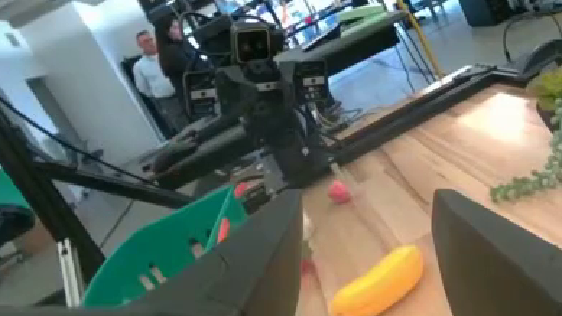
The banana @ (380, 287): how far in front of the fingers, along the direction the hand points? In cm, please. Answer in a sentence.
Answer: The fingertips would draw level with the banana @ (380, 287) after a forward move of 22.1 cm.
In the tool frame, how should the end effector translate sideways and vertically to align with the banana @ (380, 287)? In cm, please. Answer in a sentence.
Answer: The alignment correction needed for the banana @ (380, 287) in the tool frame is 3.1 cm to the right and 20.9 cm down.
